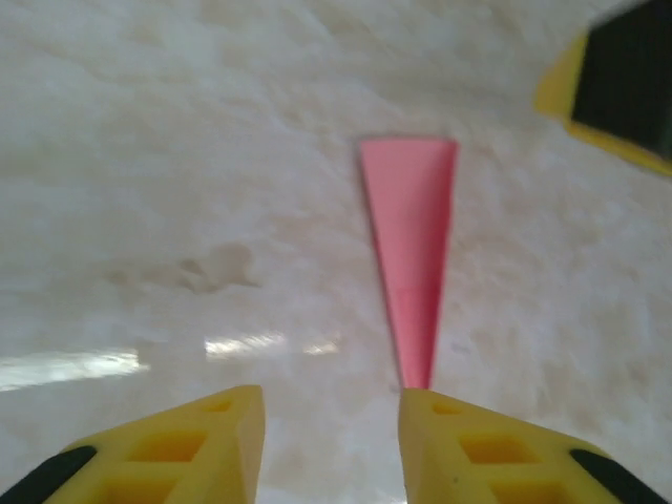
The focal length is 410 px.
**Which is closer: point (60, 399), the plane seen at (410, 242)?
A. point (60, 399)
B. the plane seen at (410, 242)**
A

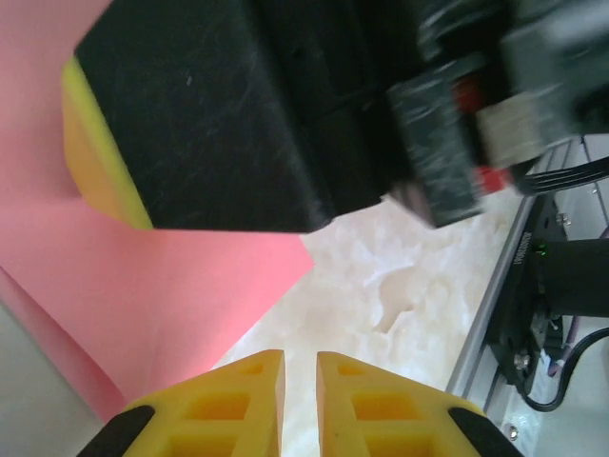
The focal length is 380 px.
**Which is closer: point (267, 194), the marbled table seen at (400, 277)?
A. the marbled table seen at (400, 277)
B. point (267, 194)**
B

